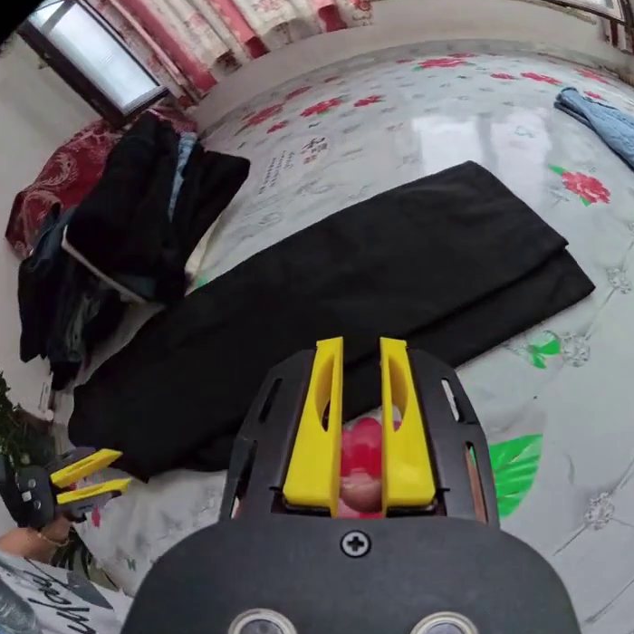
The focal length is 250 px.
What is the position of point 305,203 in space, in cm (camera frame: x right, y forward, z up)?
(-2.2, 39.9, 18.6)

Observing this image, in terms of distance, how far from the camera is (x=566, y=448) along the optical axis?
11.4 centimetres

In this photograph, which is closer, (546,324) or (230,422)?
(546,324)

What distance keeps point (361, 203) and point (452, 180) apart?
0.128 m

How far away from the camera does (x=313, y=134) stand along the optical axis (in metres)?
0.545

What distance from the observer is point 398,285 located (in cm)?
24.2

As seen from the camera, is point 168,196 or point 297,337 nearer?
point 297,337

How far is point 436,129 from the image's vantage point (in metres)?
0.364

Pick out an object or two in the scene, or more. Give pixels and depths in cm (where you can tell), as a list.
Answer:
- black pants (345, 284): 27.1 cm
- flowered bedsheet (617, 411)

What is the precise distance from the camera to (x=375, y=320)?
0.234 m

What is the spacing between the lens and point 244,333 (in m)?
0.303

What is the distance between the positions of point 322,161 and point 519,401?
0.496 meters

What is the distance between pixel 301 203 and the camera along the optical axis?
0.405 meters

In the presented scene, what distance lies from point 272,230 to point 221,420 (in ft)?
0.963

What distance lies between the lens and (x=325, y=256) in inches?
11.97

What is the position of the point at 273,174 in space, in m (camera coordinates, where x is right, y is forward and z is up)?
(-0.102, 0.515, 0.313)

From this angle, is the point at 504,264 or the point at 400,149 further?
the point at 400,149

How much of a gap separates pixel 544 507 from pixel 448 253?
0.813ft
